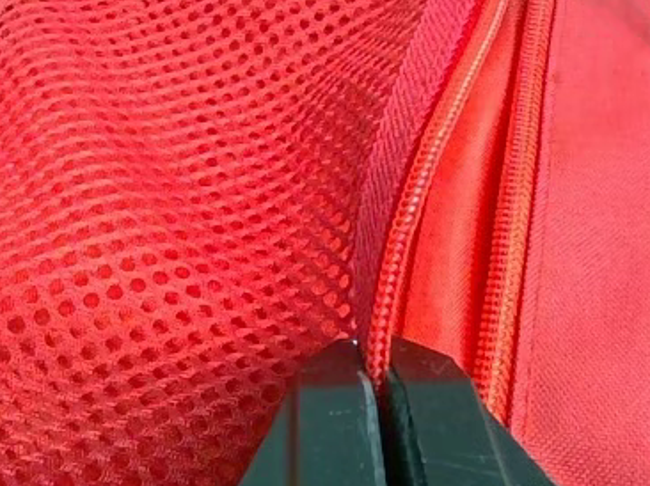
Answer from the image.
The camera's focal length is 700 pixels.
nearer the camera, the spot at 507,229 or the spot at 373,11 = spot at 507,229
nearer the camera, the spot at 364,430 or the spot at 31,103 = spot at 364,430
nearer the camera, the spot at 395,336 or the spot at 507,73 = spot at 395,336
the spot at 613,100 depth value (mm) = 137
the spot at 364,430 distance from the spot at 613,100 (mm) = 98
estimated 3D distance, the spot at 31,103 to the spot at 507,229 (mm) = 90
